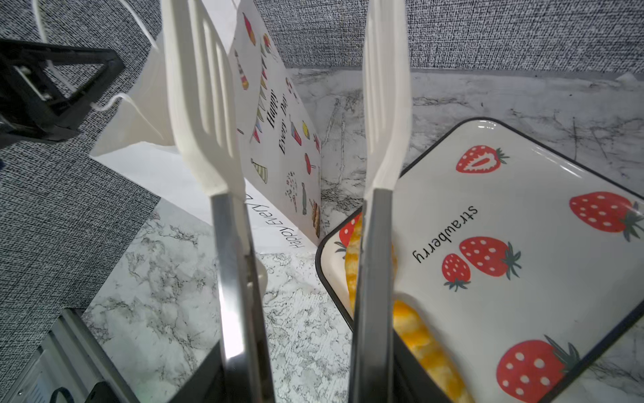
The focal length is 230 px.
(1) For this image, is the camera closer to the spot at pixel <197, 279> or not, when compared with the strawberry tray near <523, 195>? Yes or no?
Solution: No.
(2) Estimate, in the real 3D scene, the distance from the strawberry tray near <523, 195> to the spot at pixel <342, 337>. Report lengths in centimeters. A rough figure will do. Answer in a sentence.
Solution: The estimated distance from the spot at pixel <342, 337> to the strawberry tray near <523, 195> is 31 centimeters.
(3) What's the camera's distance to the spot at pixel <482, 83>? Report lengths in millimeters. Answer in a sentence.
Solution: From where the picture was taken, the spot at pixel <482, 83> is about 404 millimeters away.
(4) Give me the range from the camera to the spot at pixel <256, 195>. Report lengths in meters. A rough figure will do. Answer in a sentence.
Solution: From the lens, the spot at pixel <256, 195> is about 0.20 meters away.
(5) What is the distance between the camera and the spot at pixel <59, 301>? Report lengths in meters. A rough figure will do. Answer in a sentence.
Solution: The camera sees the spot at pixel <59, 301> at a depth of 0.49 meters.
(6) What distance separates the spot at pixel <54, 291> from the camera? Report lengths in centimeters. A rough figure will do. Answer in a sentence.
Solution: The camera is separated from the spot at pixel <54, 291> by 48 centimeters.
